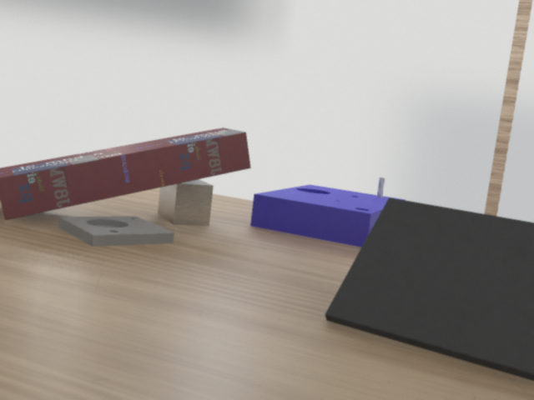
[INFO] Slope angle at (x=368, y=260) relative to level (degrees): 39
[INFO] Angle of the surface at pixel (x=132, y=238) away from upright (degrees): 1
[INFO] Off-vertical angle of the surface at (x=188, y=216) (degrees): 0
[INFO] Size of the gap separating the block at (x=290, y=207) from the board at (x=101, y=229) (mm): 124
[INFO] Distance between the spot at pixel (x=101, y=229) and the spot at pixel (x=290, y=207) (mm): 201
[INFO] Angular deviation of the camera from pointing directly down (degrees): 82
